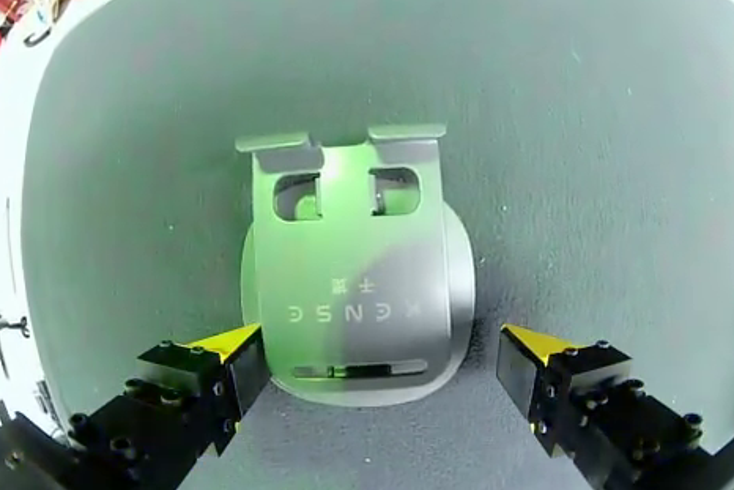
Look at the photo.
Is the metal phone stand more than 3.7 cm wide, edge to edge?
yes
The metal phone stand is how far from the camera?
Its depth is about 9.5 cm.
